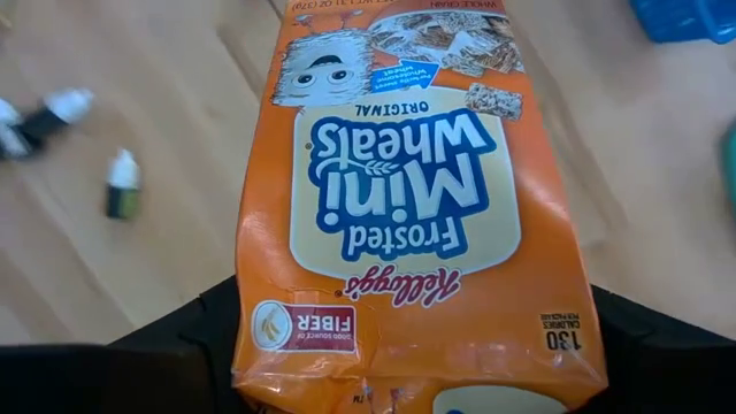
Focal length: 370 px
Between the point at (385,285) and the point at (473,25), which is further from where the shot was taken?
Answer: The point at (473,25).
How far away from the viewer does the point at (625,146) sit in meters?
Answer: 0.28 m.
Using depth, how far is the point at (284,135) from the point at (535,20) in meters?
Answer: 0.26 m.
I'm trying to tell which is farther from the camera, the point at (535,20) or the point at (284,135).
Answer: The point at (535,20).
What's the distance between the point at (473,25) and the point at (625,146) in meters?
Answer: 0.25 m.
